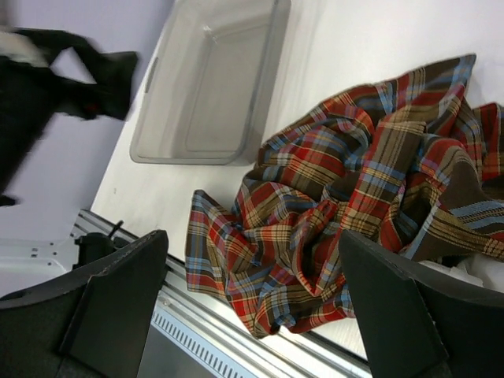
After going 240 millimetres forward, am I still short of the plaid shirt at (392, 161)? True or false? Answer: False.
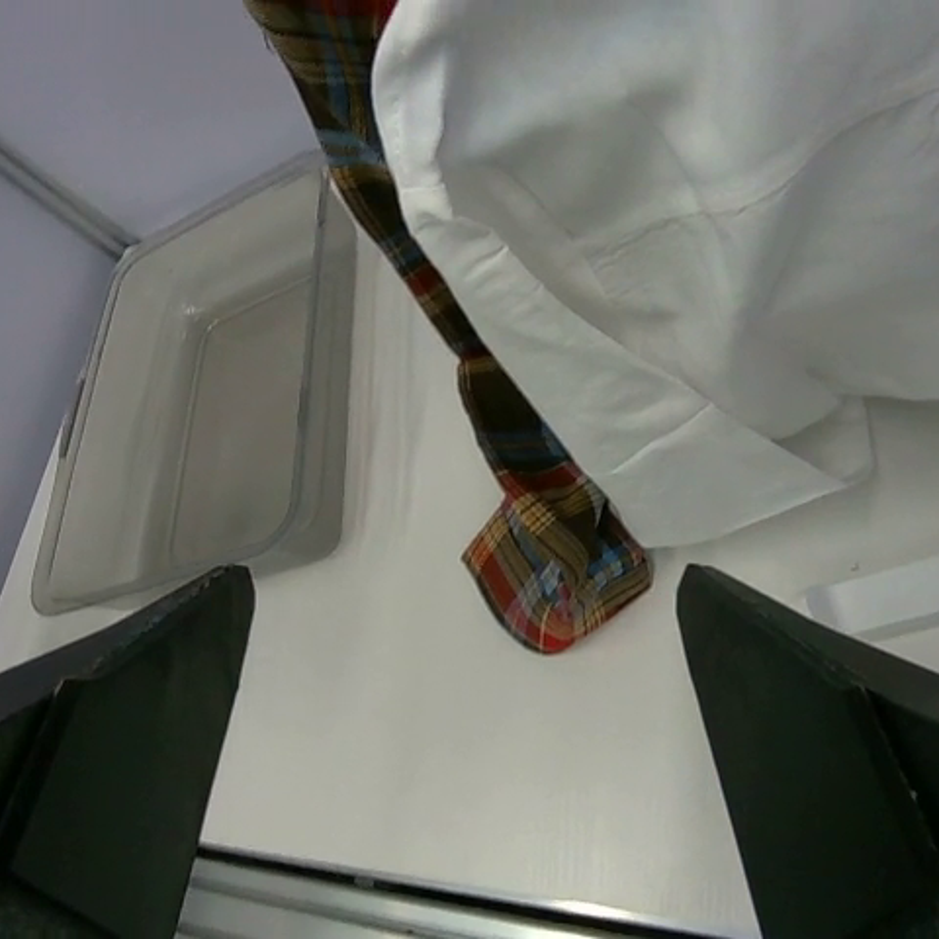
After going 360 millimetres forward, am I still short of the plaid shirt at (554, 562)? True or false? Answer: False.
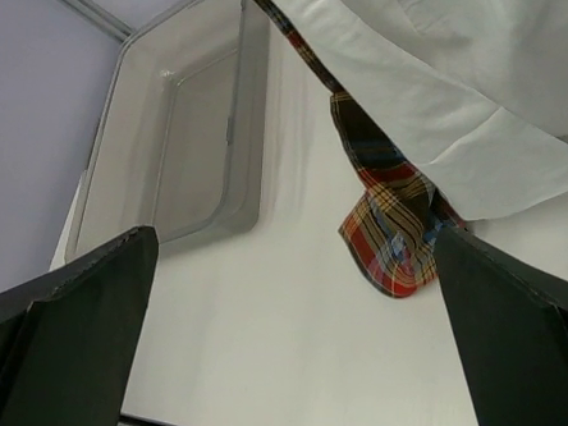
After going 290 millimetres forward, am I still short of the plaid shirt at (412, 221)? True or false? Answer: False.
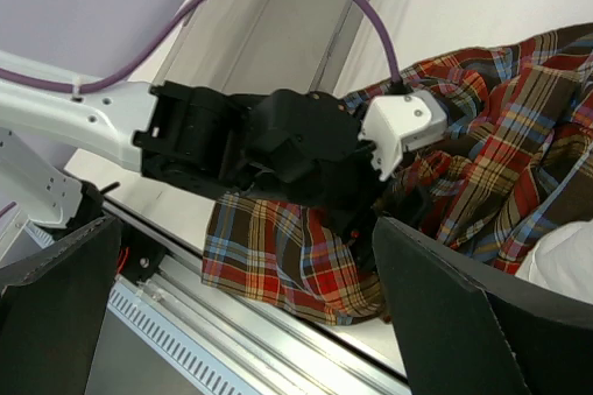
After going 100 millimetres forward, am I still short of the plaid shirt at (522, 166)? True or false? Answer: True.
